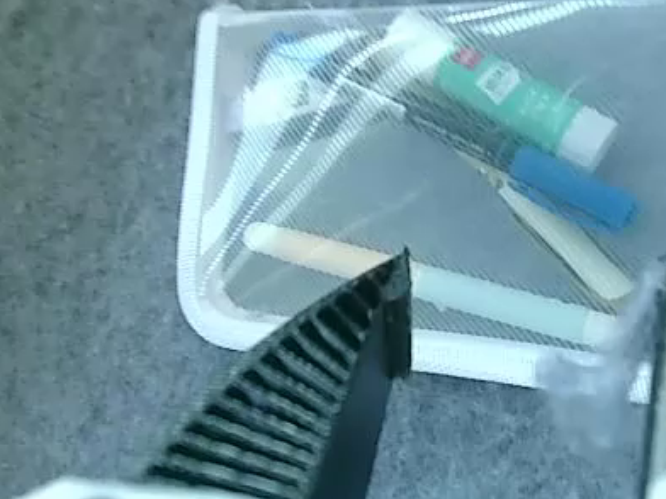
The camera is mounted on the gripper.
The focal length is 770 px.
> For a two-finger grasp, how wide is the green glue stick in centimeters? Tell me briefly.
Probably around 2.0 cm.
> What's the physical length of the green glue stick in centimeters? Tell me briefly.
9.2 cm or so.
